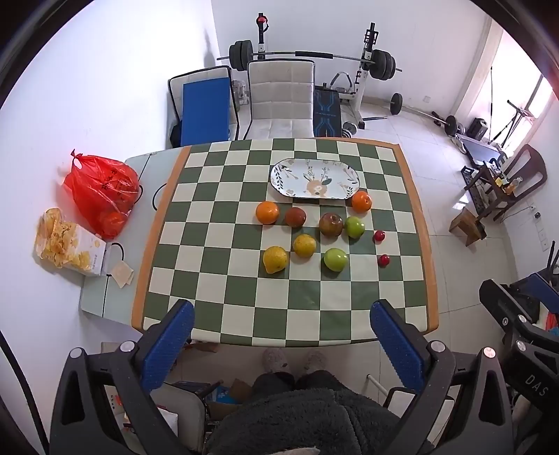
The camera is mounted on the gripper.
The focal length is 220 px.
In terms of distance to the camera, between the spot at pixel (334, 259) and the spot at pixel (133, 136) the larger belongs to the spot at pixel (133, 136).
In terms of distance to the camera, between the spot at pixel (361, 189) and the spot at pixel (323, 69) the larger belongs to the spot at pixel (323, 69).
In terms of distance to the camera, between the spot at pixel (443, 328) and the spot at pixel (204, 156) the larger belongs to the spot at pixel (443, 328).
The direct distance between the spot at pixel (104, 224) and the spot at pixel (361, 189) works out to 0.867 m.
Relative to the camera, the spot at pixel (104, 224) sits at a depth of 0.544 m.
